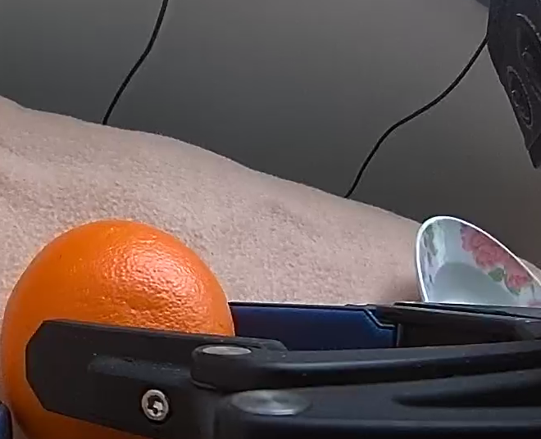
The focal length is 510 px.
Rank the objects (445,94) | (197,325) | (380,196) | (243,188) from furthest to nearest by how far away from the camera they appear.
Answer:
(380,196) > (445,94) > (243,188) > (197,325)

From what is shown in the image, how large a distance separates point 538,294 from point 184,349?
1.068 feet

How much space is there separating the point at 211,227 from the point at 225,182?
0.139 ft

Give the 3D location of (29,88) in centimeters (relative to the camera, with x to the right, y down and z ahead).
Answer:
(-18.3, -10.9, 35.6)

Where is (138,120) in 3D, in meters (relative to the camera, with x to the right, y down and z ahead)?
(-0.105, -0.082, 0.398)

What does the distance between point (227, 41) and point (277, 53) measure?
1.68 inches

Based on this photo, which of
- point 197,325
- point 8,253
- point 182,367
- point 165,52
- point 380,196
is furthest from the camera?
point 380,196

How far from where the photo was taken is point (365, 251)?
0.952 feet

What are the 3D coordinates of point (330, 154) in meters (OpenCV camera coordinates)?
(0.059, -0.061, 0.473)

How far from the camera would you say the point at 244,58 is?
0.388 meters

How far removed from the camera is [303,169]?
0.478 meters

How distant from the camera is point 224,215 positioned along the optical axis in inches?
9.46

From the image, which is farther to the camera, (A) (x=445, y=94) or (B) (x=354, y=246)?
(A) (x=445, y=94)

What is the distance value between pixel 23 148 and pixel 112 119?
0.630 feet

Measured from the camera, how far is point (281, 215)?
26.9cm

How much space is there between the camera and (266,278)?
22.6 cm

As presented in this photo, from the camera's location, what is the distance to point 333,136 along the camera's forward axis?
1.510 feet

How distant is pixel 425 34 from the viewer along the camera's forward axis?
0.416 metres

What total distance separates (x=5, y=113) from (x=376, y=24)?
306mm

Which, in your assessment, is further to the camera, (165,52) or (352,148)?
(352,148)

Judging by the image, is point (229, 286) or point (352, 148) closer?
point (229, 286)

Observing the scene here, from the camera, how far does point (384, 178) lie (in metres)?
0.513

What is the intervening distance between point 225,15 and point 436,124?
240 millimetres
